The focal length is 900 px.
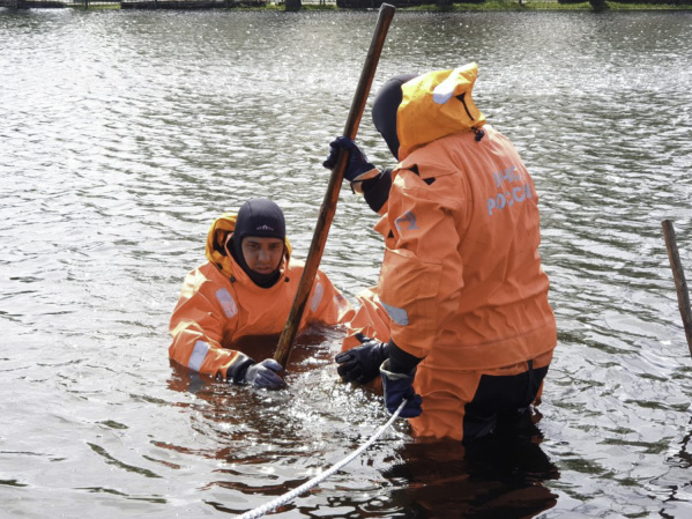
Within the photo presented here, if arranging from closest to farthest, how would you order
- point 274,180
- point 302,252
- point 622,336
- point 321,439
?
point 321,439
point 622,336
point 302,252
point 274,180

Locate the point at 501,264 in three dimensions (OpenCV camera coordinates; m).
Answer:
(0.90, 0.03, 5.19)

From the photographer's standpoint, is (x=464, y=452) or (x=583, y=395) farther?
(x=583, y=395)

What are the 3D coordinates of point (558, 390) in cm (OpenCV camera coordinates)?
(170, 104, 722)

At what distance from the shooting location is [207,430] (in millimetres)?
6577

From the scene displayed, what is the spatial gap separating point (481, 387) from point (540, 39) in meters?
37.0

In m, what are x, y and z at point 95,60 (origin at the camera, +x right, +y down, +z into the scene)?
(-9.10, -7.21, 32.68)

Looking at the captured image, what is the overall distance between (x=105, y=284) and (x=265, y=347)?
9.03 ft

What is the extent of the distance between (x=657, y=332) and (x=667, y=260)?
7.41 ft

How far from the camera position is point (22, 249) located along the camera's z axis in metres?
11.2

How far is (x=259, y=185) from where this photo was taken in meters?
14.4

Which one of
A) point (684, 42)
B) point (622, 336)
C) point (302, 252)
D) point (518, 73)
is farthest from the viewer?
point (684, 42)

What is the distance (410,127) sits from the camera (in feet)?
16.7

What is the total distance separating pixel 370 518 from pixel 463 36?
3977 centimetres

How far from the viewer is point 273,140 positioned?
18167 millimetres

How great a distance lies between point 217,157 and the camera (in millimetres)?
16538

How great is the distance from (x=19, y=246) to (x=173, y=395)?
510 cm

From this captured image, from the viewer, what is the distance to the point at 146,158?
54.0 feet

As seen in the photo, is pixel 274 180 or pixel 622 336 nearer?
pixel 622 336

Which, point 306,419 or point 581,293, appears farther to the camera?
point 581,293

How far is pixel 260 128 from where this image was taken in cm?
1948

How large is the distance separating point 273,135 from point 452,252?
1426 cm

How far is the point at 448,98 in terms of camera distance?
4.98 meters
